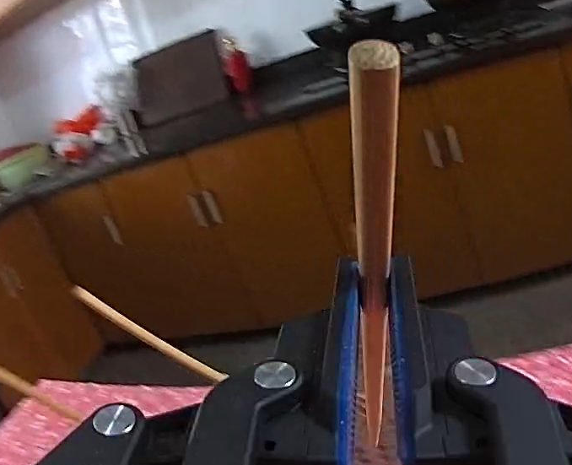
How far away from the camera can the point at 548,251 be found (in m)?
1.40

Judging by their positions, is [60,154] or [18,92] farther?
[18,92]

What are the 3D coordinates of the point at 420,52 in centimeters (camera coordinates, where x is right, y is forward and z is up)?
(37.0, 135.3, 49.8)

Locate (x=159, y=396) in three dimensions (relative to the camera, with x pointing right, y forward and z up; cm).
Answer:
(-15.6, 60.1, -20.1)

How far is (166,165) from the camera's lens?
1573mm

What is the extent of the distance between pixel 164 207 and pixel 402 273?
1.59 metres

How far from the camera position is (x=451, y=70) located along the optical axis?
1231 mm

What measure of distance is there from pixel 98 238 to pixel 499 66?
1.43 metres

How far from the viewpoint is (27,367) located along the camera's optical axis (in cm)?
164.9

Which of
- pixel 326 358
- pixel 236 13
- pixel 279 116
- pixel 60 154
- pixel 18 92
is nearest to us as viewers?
pixel 326 358

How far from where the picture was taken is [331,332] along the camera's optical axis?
94mm

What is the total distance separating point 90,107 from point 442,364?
2379 millimetres

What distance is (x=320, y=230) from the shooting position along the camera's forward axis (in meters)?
1.53

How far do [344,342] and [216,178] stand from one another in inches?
58.31

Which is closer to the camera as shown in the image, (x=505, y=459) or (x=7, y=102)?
(x=505, y=459)

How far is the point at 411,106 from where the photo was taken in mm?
1302

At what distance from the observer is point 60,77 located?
221.3 centimetres

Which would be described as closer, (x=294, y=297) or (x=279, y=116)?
(x=279, y=116)

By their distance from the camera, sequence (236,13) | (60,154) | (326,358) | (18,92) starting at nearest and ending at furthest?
1. (326,358)
2. (236,13)
3. (60,154)
4. (18,92)

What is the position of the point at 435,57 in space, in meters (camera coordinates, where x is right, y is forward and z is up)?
(0.393, 1.283, 0.460)

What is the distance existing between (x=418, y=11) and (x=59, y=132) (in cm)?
160.4

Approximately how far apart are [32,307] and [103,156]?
0.62 m

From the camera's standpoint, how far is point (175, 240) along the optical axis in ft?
5.55
